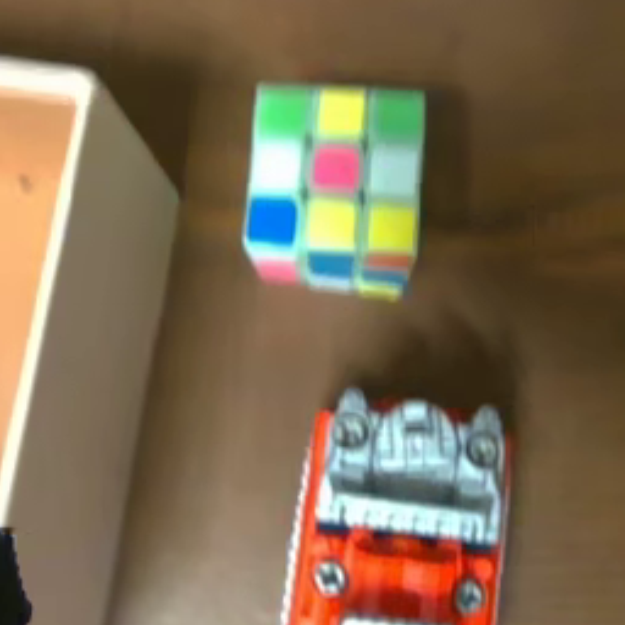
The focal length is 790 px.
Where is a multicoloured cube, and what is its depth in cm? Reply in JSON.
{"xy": [330, 235], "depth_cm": 25.1}
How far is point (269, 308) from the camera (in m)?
0.303
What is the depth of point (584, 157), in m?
0.316
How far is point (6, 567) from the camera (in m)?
0.094
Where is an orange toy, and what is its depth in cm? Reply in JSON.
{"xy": [401, 509], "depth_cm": 22.7}
